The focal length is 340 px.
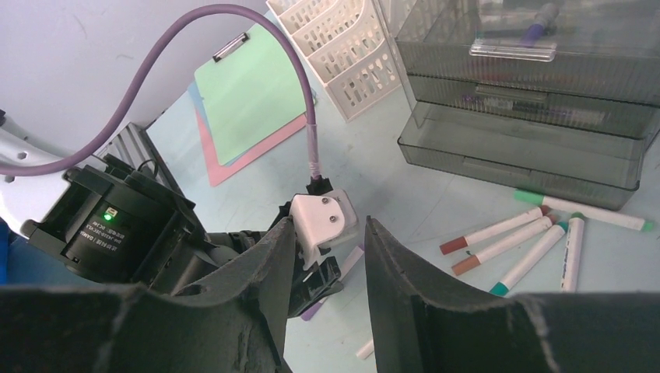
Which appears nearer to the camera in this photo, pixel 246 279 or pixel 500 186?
pixel 246 279

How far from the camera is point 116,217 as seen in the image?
0.771 feet

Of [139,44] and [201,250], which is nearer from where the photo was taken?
[201,250]

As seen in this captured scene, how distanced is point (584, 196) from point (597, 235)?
0.042 m

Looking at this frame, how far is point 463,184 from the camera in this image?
42.6cm

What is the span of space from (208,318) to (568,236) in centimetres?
39.9

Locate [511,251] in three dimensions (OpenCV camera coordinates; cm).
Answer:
(19.7, 7.1, 36.7)

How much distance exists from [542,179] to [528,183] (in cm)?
2.0

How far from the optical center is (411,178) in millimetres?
460

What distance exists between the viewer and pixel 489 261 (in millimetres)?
372

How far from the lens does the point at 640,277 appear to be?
0.313 m

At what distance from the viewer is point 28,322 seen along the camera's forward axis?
31mm

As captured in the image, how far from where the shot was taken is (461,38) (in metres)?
0.334

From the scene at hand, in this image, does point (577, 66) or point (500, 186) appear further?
point (500, 186)

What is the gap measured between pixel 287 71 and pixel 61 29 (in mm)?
476

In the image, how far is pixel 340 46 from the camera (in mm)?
537

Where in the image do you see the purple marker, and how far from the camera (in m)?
[352,259], 0.439 m

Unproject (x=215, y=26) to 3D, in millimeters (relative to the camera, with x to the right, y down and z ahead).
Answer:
(-301, -411, 852)
